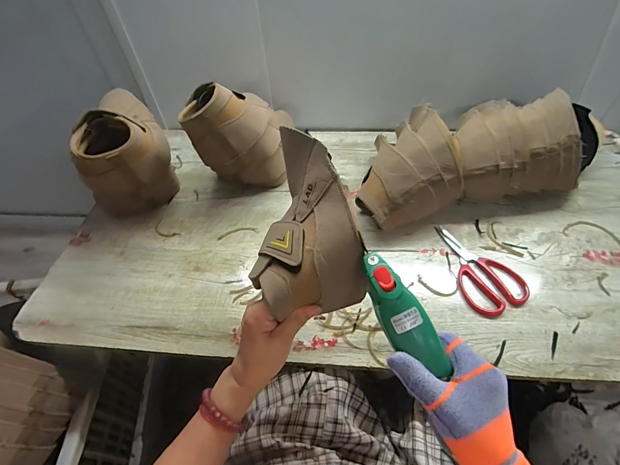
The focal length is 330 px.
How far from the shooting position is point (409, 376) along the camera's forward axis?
10.95 inches

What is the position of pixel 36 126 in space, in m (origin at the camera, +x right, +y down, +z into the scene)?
(-1.349, -0.523, 1.633)

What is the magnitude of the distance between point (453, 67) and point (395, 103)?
0.153m

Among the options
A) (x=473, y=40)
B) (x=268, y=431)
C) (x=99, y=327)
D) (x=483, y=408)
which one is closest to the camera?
(x=483, y=408)

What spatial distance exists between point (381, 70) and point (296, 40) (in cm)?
22.5

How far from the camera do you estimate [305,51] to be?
2.599 ft

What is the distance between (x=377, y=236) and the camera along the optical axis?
0.657 m

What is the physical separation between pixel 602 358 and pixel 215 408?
54.8 cm

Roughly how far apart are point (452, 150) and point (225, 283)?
1.536 feet

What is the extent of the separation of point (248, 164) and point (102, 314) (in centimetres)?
37.1

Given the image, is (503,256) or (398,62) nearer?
(503,256)

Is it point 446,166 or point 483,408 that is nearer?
point 483,408

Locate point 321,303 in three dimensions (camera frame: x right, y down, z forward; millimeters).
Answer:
(12, 74, 349)

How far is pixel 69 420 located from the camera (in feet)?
1.856

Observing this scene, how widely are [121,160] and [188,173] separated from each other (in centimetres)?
25.6

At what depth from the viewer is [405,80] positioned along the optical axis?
83.7cm

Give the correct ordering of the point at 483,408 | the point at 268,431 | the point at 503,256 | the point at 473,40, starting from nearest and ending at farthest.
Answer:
the point at 483,408
the point at 268,431
the point at 503,256
the point at 473,40

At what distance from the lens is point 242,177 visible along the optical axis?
2.274ft

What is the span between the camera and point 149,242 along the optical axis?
670 millimetres

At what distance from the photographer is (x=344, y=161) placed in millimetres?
810

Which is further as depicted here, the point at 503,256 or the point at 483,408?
the point at 503,256

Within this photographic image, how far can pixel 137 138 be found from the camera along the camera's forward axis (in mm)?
554

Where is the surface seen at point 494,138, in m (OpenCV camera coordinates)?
(0.329, -0.167, 0.591)
